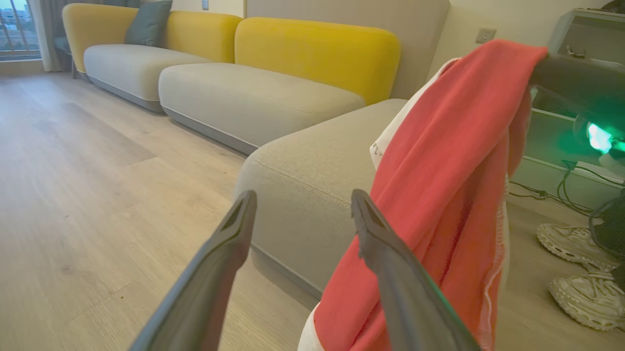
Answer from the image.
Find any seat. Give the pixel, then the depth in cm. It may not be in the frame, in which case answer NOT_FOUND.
<313, 165>, 51.5 cm
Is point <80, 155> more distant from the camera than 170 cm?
nope
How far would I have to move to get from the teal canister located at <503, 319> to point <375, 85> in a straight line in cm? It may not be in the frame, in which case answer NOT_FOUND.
NOT_FOUND
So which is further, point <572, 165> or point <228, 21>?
point <228, 21>
